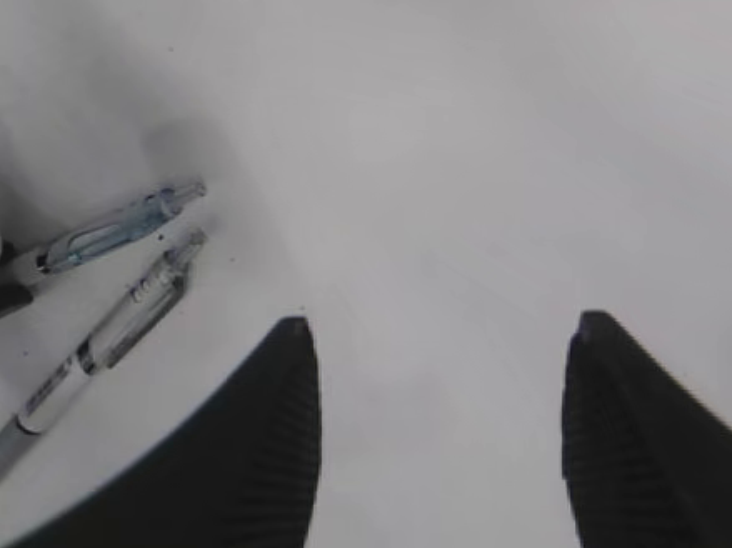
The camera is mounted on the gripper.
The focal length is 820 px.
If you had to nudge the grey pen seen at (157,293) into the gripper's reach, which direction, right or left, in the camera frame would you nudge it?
right

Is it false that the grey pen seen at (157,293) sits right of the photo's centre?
yes

